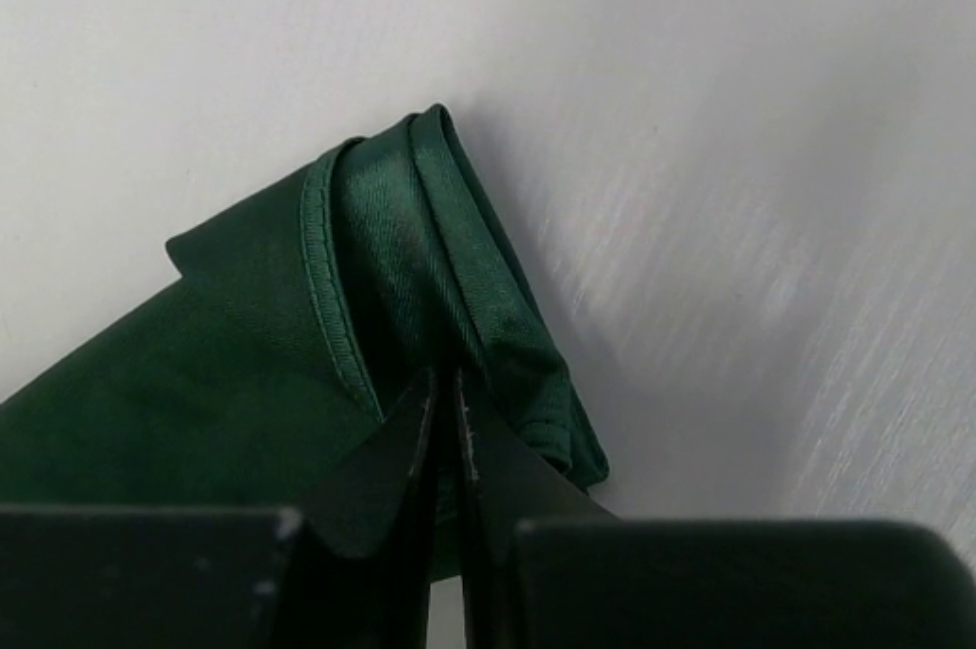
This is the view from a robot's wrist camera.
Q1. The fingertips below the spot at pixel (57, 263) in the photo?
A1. yes

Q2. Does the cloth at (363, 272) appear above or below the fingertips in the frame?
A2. above

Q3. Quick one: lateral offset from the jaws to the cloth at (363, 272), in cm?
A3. left by 1.6 centimetres

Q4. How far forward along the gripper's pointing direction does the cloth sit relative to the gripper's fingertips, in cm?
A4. 1.8 centimetres

